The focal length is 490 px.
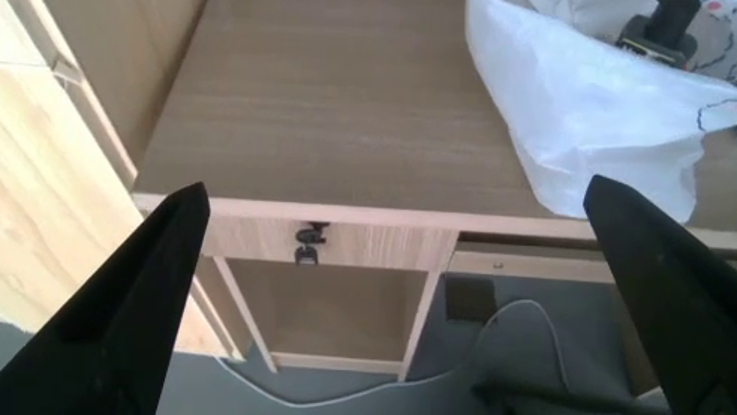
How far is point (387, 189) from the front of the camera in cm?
47.4

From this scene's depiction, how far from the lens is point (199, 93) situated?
0.538m

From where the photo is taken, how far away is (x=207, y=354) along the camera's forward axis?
1015 millimetres

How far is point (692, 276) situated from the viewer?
3.69 inches

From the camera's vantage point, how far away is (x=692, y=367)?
0.297 feet

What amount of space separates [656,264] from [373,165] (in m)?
0.395

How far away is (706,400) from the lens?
0.286 feet

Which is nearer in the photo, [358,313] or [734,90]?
[734,90]

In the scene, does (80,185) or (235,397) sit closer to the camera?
(80,185)

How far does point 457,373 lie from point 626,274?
1.042 m

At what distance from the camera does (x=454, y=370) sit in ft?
3.568

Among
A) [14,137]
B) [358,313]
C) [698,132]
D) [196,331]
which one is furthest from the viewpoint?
[358,313]

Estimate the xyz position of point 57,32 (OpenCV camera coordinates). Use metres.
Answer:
(-0.247, -0.139, 0.385)

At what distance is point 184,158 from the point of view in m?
0.486

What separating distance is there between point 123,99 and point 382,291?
70.0cm

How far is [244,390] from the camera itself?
1.048m

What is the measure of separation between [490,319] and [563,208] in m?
0.766

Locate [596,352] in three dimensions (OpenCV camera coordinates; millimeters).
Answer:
(515, 329, 1127)

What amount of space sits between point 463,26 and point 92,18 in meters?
0.418

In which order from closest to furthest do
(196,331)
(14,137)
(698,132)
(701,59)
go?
(698,132) → (14,137) → (701,59) → (196,331)

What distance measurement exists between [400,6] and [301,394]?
0.796 m

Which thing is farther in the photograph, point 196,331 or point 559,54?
point 196,331

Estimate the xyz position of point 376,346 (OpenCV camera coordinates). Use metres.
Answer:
(0.017, 0.285, 1.000)
